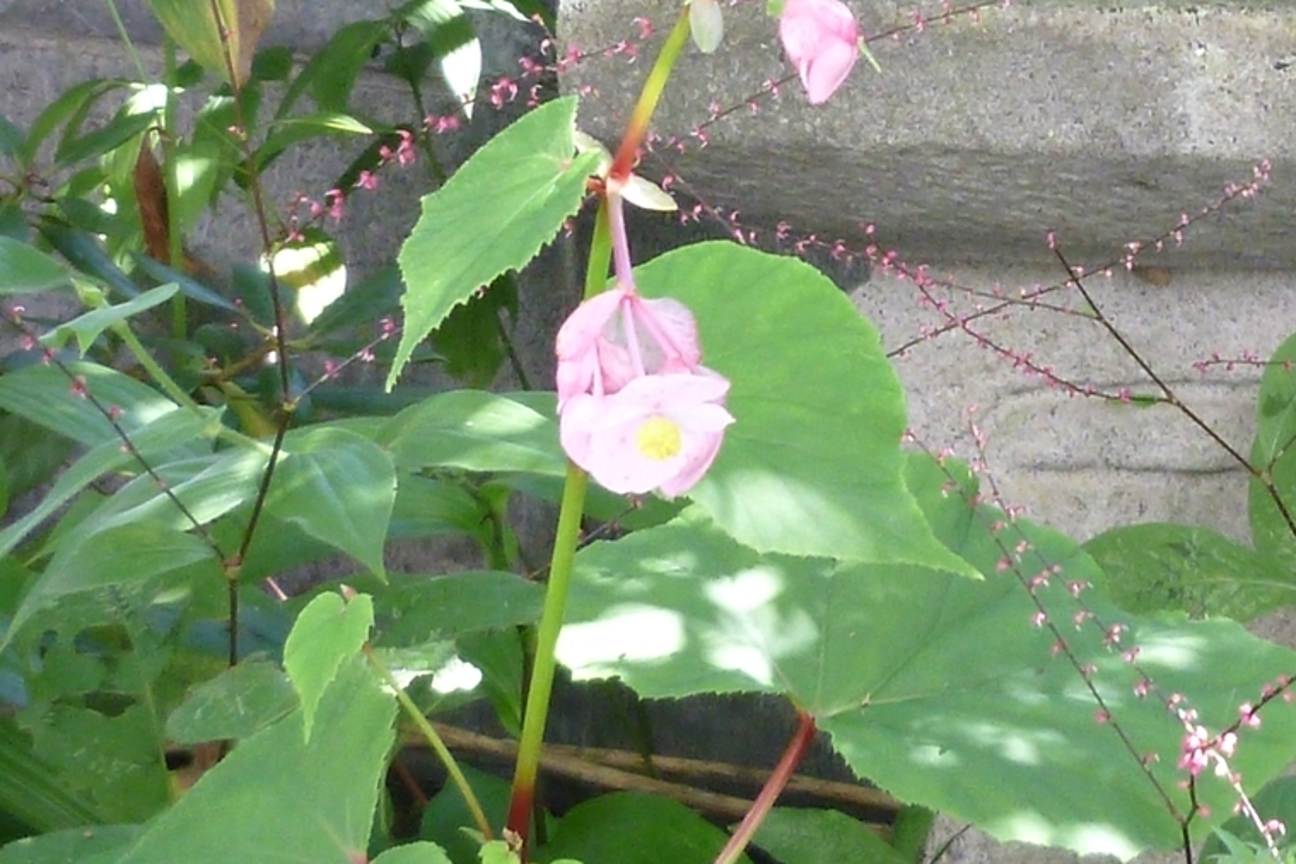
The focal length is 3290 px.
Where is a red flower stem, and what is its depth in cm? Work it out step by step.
Position in the image: (543, 659)
Endpoints: (523, 856), (576, 467)
Size in the image = √((576 - 523)² + (856 - 467)²) = 393 px
Physical size ≈ 9.9 cm
Distance from the camera = focal length × physical size / size in the image = 3290 × 9.9 / 393 = 82.9 cm
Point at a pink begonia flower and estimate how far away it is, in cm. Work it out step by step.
Position in the image: (637, 393)
Endpoints: (603, 292), (673, 496)
Size in the image = √((673 - 603)² + (496 - 292)²) = 216 px
Physical size ≈ 4.9 cm
Distance from the camera = focal length × physical size / size in the image = 3290 × 4.9 / 216 = 74.6 cm
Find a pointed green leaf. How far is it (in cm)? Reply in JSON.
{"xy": [946, 670], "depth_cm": 98.8}
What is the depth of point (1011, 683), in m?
0.989
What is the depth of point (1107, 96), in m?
1.227
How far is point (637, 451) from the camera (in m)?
0.748
